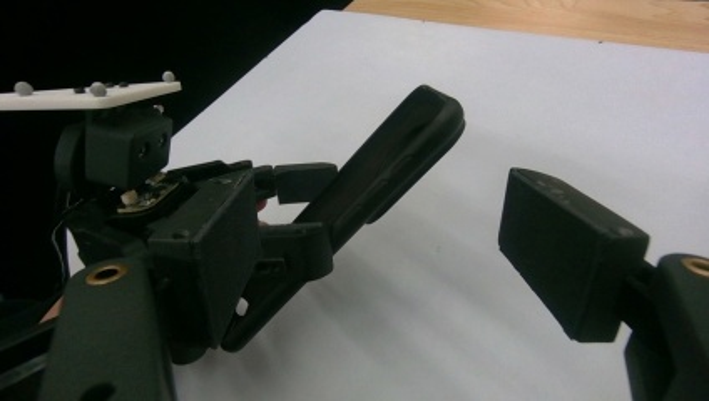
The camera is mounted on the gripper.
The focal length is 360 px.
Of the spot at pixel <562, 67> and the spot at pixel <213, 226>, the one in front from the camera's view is the spot at pixel <213, 226>.
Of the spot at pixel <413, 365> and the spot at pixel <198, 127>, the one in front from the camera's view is the spot at pixel <413, 365>.
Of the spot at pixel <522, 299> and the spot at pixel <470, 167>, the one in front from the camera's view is the spot at pixel <522, 299>.
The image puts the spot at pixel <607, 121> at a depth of 27.4 cm.
